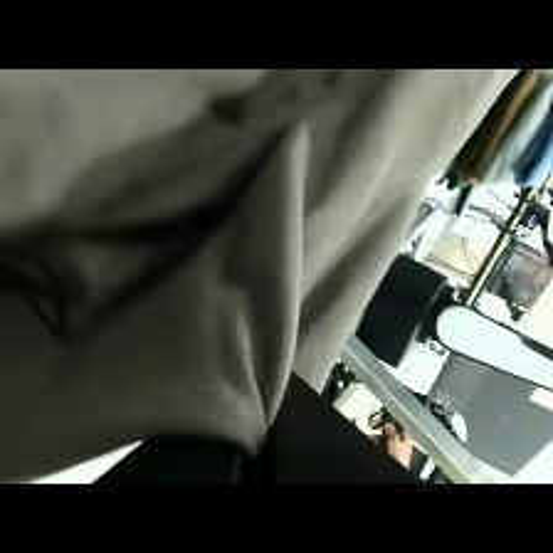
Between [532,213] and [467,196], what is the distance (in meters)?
1.927

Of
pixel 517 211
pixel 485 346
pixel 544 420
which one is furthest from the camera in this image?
pixel 517 211

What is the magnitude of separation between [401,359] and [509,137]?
354mm

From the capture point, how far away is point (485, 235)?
3085 mm

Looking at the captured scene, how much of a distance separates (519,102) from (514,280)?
2648 millimetres

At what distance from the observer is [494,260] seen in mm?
3103

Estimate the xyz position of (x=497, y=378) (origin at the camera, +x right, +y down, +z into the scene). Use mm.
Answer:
(690, 267, 1704)

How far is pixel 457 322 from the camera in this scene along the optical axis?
2.313ft

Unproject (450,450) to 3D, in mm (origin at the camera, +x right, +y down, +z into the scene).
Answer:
(176, 150, 541)

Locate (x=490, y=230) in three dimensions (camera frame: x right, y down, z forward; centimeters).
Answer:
(120.4, -28.8, 306.8)

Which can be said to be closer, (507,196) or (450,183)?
(450,183)

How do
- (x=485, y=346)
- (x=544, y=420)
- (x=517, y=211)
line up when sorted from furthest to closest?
(x=517, y=211), (x=544, y=420), (x=485, y=346)

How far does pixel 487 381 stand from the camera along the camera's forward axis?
171.9cm

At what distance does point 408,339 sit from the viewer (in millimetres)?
745

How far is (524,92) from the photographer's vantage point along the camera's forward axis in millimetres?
801

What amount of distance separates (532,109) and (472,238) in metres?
2.435

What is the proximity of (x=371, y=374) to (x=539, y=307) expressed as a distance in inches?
124.47

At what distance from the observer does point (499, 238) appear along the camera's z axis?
3006 millimetres

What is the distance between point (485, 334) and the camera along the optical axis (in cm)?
70.2

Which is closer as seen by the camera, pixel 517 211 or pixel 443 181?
pixel 443 181

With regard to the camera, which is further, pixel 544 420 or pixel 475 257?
pixel 475 257

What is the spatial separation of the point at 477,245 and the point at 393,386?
2.773 metres

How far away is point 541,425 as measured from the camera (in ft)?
5.621
